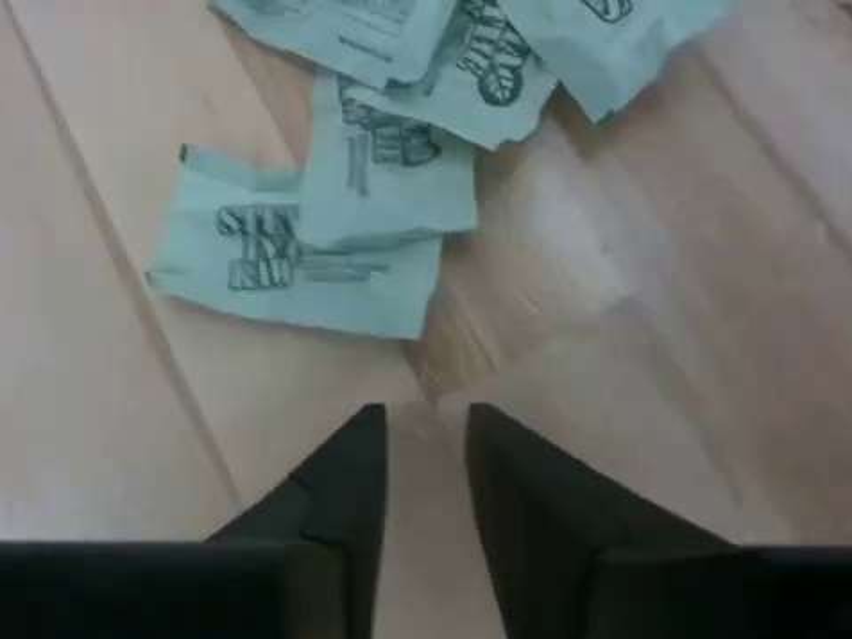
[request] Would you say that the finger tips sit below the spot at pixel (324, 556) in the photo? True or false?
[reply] false
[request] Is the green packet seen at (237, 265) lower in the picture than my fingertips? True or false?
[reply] false
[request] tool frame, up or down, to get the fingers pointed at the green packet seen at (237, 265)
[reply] up
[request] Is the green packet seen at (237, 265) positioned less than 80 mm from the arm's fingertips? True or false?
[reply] true
